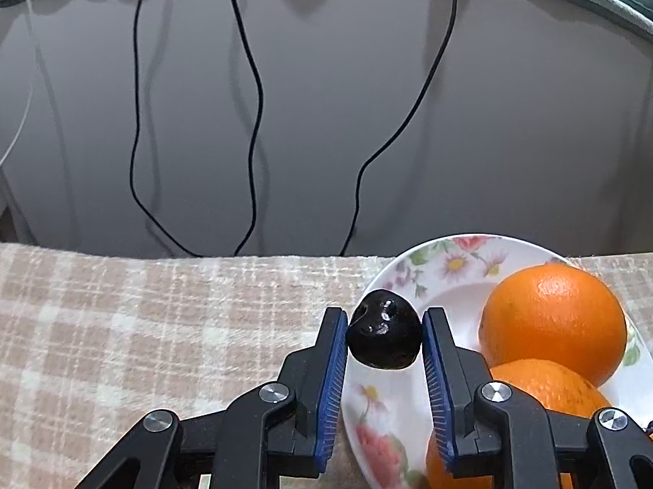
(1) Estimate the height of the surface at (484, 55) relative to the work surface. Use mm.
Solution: approximately 82 mm
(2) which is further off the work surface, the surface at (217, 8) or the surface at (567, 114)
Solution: the surface at (217, 8)
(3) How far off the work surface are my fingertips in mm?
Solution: approximately 59 mm
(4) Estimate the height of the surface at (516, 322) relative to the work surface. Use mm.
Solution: approximately 50 mm
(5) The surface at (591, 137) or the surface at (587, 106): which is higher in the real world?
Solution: the surface at (587, 106)
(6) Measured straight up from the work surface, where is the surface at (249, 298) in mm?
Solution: approximately 0 mm
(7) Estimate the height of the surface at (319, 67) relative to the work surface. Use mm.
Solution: approximately 42 mm
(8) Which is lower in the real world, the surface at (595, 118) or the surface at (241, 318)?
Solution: the surface at (241, 318)
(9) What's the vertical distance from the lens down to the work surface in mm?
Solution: approximately 171 mm
